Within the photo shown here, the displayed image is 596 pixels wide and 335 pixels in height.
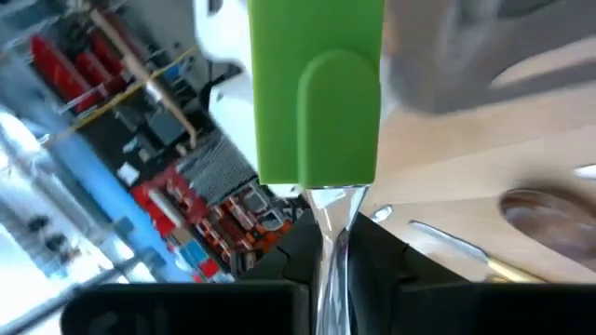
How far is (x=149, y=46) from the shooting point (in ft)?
13.104

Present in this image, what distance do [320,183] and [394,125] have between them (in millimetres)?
247

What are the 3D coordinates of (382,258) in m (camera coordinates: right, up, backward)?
(0.019, -0.020, -0.068)

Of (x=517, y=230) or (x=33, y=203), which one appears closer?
(x=517, y=230)

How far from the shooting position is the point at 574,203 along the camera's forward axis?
20.2 centimetres

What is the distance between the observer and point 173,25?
3.408 m

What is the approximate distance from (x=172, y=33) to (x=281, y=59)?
411.8 centimetres

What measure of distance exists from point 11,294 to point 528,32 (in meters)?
3.863

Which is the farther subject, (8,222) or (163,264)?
(163,264)

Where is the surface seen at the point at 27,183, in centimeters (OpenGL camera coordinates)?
(-306.4, -15.5, -335.9)

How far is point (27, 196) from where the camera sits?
10.935 feet

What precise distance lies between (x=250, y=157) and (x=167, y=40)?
4.032 meters

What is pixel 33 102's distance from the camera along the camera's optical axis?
347.9 cm

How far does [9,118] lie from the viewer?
3377mm

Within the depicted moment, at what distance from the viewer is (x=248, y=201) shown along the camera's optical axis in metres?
2.438

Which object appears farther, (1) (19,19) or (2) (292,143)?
(1) (19,19)

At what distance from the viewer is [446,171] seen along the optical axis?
0.289 meters

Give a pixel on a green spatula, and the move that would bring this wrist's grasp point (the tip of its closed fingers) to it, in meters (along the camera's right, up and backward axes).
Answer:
(317, 94), offset (-0.006, 0.037, 0.034)
